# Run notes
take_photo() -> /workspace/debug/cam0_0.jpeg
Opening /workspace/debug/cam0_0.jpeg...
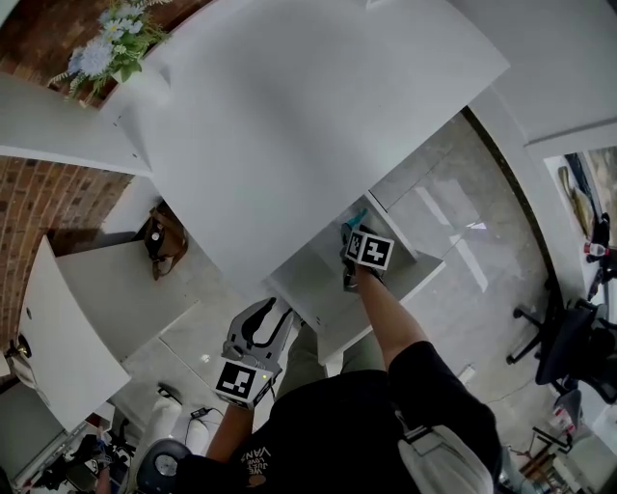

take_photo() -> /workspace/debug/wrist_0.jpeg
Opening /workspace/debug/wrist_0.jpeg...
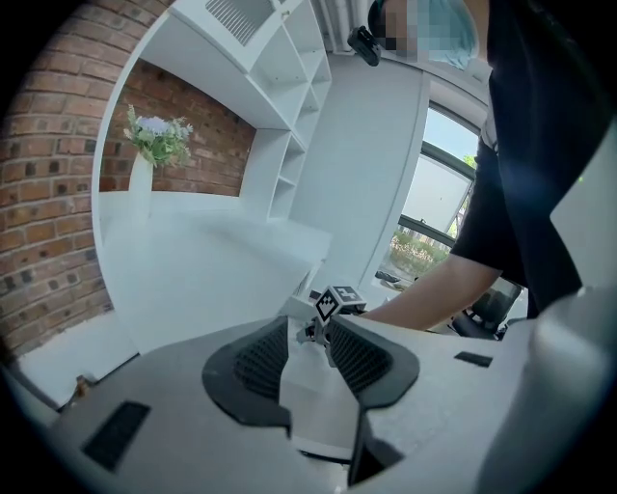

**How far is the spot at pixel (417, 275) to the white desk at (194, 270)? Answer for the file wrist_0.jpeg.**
around 81.8 inches

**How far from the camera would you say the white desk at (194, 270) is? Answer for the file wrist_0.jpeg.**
around 8.9 inches

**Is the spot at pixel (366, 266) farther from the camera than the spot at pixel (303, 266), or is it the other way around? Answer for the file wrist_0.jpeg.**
the spot at pixel (366, 266)

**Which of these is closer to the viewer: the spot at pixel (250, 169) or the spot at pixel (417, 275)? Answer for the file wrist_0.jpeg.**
the spot at pixel (250, 169)

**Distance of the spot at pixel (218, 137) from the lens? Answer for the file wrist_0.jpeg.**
around 22.5 inches

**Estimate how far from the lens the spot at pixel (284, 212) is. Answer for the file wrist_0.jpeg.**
around 40.9 inches

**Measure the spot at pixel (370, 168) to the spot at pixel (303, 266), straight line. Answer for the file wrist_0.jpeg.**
around 44.9 inches

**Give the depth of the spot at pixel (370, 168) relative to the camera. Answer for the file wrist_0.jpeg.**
around 43.5 inches

